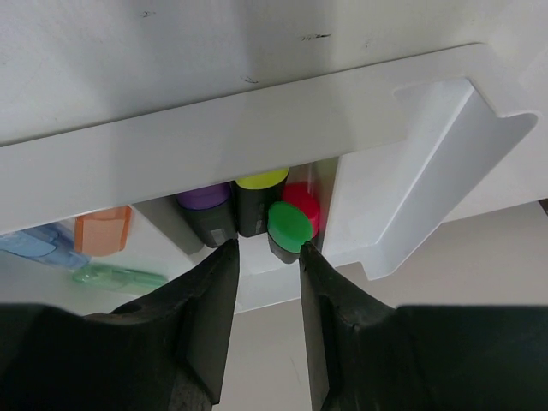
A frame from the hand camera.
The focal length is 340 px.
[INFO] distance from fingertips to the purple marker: 41 mm
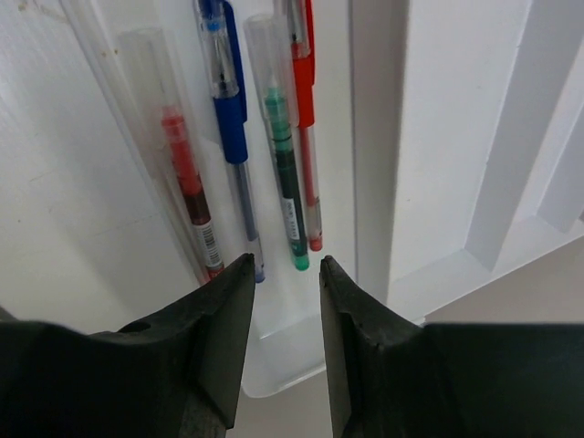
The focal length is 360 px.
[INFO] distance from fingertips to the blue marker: 55 mm
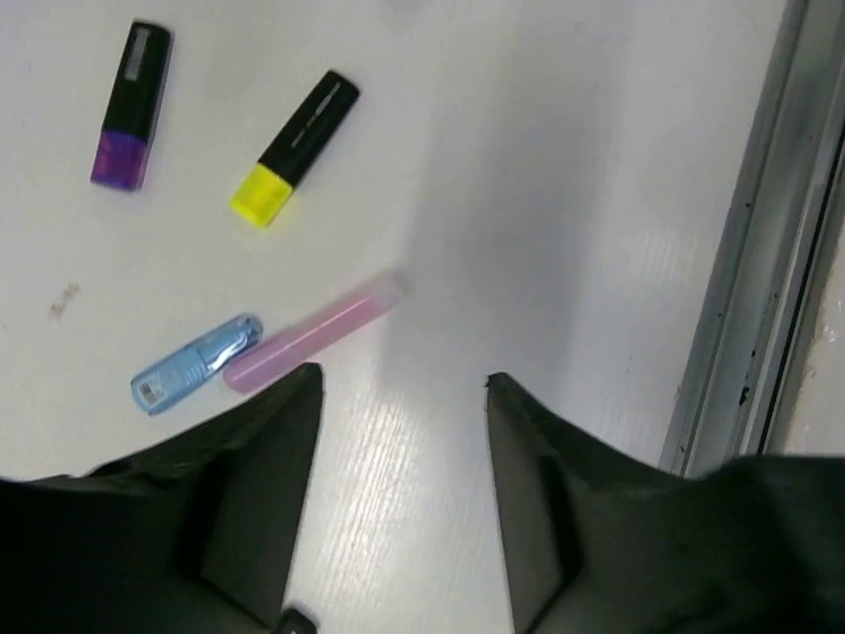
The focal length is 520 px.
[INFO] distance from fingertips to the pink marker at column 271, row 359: 176 mm
